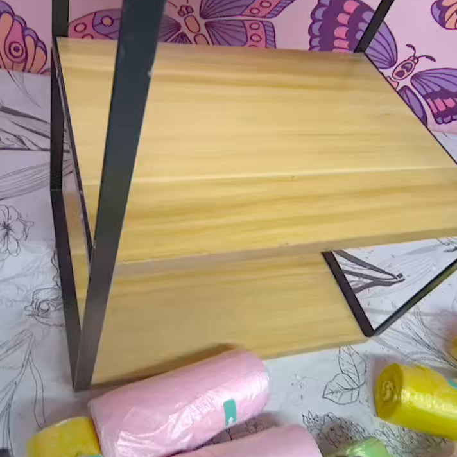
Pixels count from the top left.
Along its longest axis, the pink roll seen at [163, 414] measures 13.7 centimetres.
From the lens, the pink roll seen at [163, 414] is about 31.0 centimetres away.
